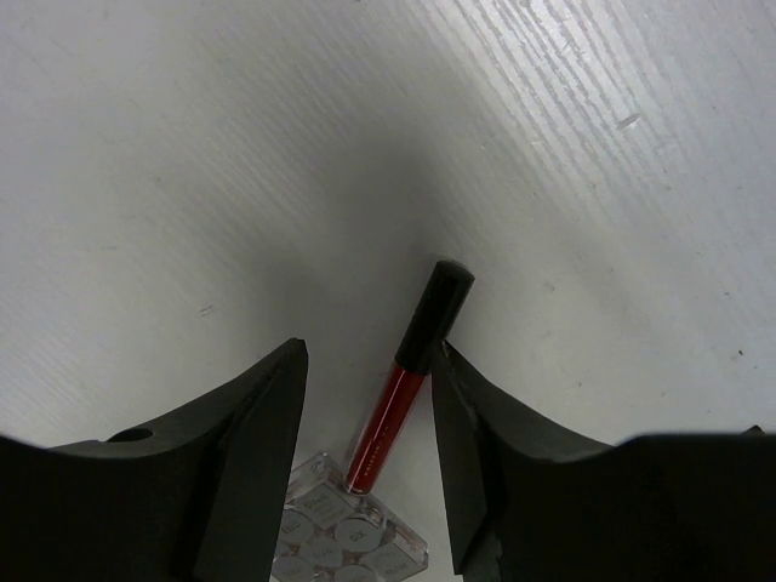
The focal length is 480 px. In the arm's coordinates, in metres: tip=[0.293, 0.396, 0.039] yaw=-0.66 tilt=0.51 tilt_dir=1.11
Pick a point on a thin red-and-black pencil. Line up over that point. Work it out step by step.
Thin red-and-black pencil: pixel (410, 375)
Spot straight below the gripper: (377, 323)
Offset right in the picture ≈ 0.012 m
Offset up in the picture ≈ -0.014 m
Picture right, in the arm's axes = (cos(yaw), sin(yaw)) = (cos(-0.66), sin(-0.66)) = (0.790, -0.613)
Picture up, in the arm's axes = (-sin(yaw), cos(yaw)) = (0.613, 0.790)
Move = offset right × picture right + offset up × picture up = 0.012 × (0.790, -0.613) + (-0.014) × (0.613, 0.790) = (0.001, -0.018) m
Target = tip + move = (0.293, 0.396) + (0.001, -0.018) = (0.294, 0.378) m
Length of the move = √(0.001² + (-0.018)²) = 0.018 m
Lined up to begin with (within 0.02 m)? 0.018 < 0.02, so yes
